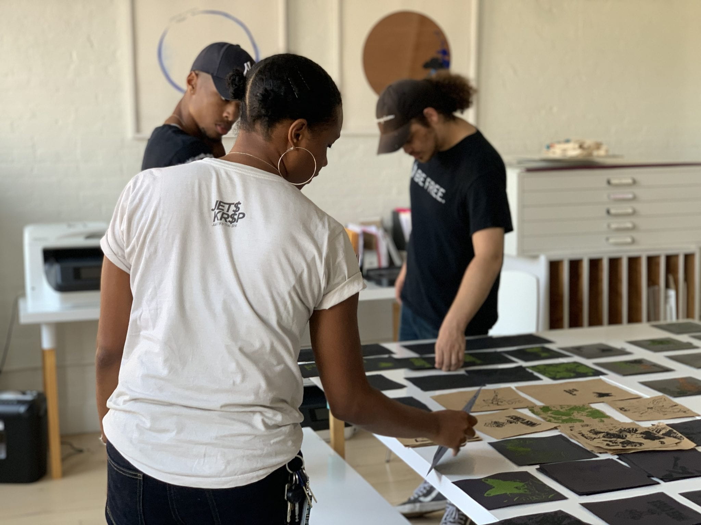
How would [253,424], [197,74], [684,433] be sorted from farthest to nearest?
[197,74], [684,433], [253,424]

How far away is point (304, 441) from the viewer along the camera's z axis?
7.38ft

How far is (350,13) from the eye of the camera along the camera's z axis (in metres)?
3.85

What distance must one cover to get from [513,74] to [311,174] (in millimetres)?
3344

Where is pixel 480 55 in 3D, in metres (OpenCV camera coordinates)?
(0.71, -1.14, 4.08)

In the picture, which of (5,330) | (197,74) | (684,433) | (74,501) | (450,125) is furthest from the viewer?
(5,330)

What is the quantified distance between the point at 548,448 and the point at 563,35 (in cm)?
335

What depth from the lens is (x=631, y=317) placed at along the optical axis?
370cm

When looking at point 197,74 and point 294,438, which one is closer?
point 294,438

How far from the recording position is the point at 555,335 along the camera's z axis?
2.34 m

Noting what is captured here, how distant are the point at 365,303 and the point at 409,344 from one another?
147 centimetres

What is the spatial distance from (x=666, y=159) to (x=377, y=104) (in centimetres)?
284

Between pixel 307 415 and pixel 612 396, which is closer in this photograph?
pixel 612 396

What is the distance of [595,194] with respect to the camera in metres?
3.57

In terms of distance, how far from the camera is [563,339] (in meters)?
2.29

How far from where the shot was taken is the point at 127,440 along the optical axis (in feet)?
3.44

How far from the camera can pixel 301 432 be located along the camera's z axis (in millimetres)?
1116

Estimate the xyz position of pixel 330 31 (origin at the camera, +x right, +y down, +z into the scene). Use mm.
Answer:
(-104, -1199, 3855)

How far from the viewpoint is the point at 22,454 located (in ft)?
10.4

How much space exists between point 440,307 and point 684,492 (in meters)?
1.24

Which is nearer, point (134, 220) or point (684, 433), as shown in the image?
point (134, 220)

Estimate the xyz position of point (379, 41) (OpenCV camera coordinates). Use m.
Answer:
(0.15, -1.16, 3.90)

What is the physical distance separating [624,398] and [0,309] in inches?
117
